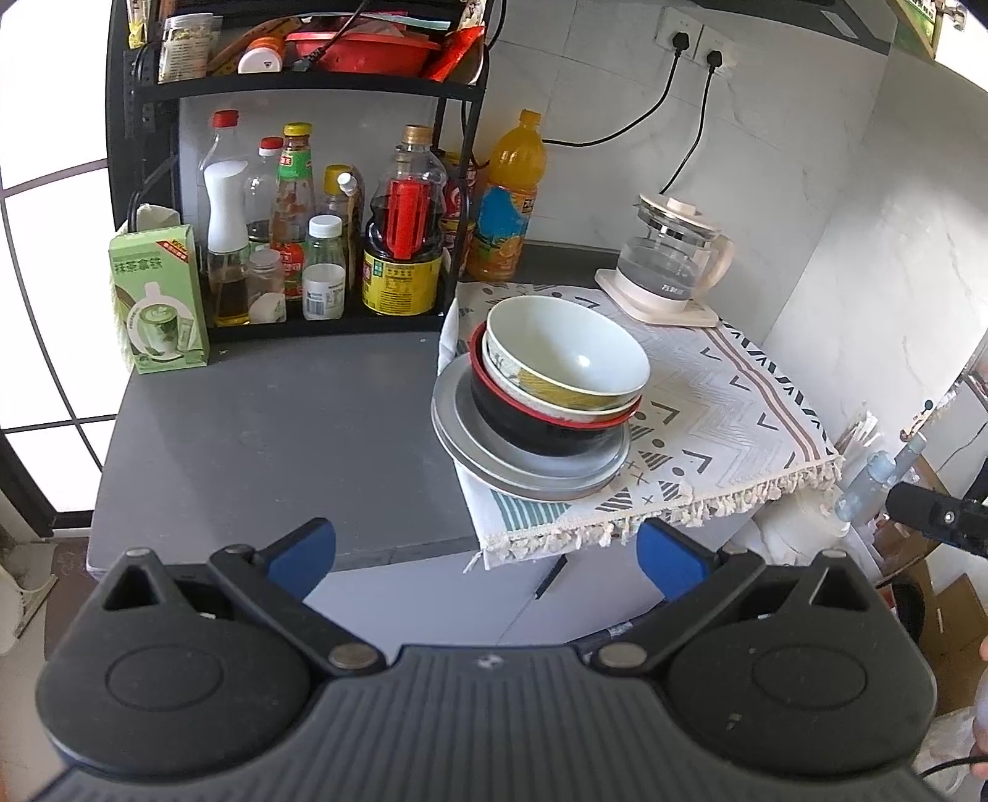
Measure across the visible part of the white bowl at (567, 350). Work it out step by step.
Real size ~ 15.6 cm
Edges: (487, 319), (640, 389)
Size in pixels = sqrt((640 - 487)**2 + (389 - 319)**2) = 168 px
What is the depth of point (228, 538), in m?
0.346
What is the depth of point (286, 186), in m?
0.471
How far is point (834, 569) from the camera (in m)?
0.074
